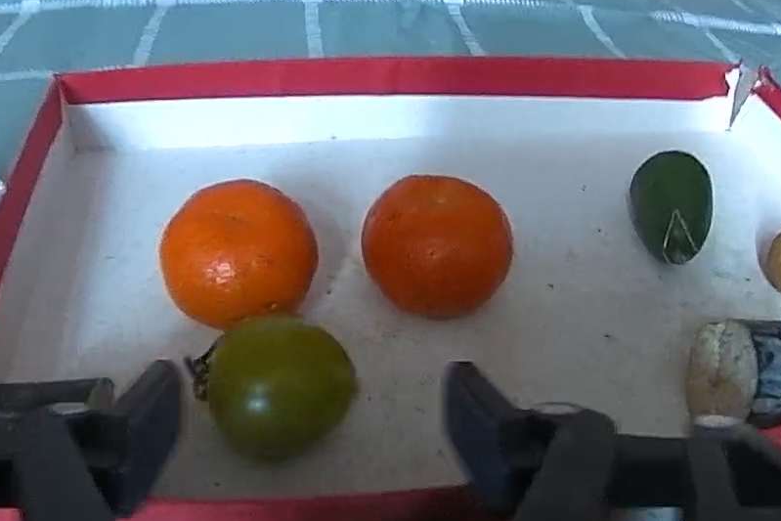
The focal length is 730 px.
<question>If the arm slides the green fruit at [668, 195] to the left in the image, does that move it away from or toward the green tomato at [282, 380]?</question>
<answer>toward</answer>
<question>If the green fruit at [668, 195] and the green tomato at [282, 380] swapped places, on which side of the green fruit at [668, 195] would the green tomato at [282, 380] then be in the image, right or left?</question>
<answer>right</answer>
<question>In a depth visualization where nearer surfaces are drawn brighter, which would appear darker, the green fruit at [668, 195] or the green tomato at [282, 380]?</question>
<answer>the green fruit</answer>
